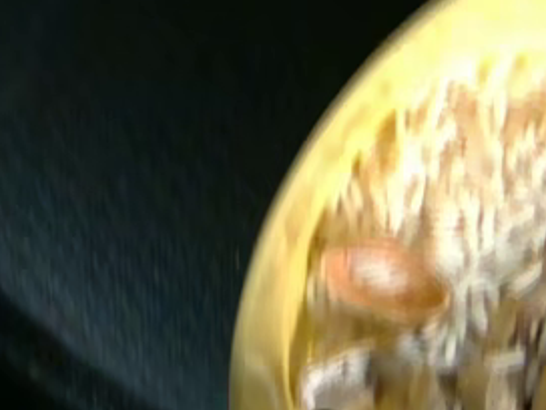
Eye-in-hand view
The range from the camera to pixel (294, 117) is 0.122 meters.
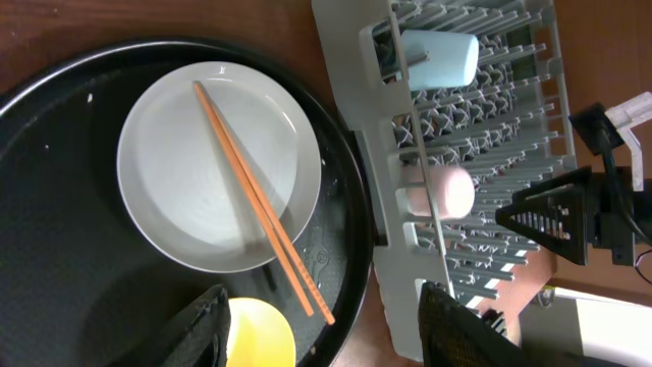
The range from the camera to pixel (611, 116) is 0.274 meters.
